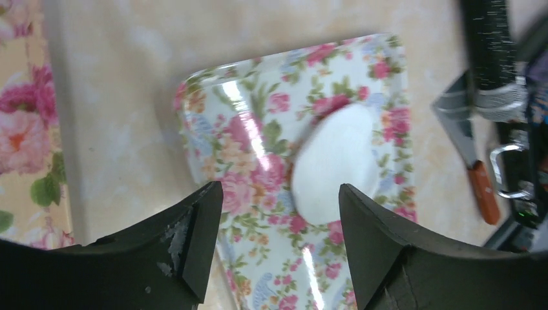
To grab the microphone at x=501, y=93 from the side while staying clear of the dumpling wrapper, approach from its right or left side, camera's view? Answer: right
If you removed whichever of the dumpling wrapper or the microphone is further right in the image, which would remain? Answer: the dumpling wrapper
